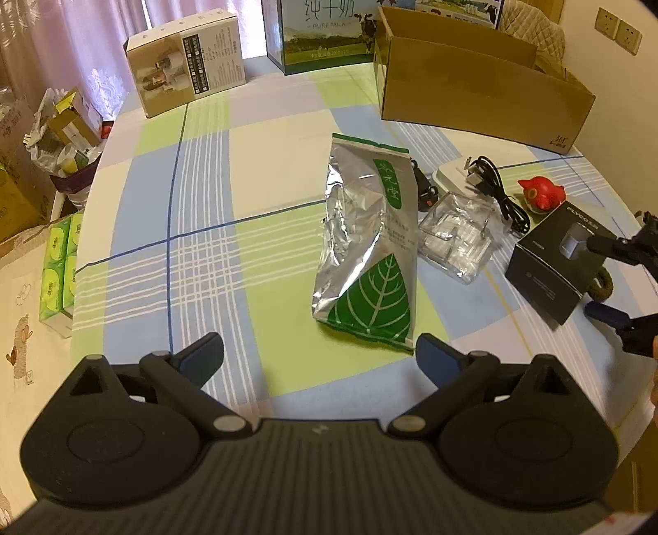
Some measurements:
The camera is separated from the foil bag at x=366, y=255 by 217 millimeters.
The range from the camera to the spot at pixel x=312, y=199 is 308 millimeters.
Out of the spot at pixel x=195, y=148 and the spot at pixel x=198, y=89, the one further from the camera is the spot at pixel x=198, y=89.
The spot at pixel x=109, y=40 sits 822 millimeters from the camera.
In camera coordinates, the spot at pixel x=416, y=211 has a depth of 254 millimeters.
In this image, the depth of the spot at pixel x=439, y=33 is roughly 407 millimeters.
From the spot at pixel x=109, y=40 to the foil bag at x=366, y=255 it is 1485 millimeters.
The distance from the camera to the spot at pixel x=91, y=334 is 225 millimeters.
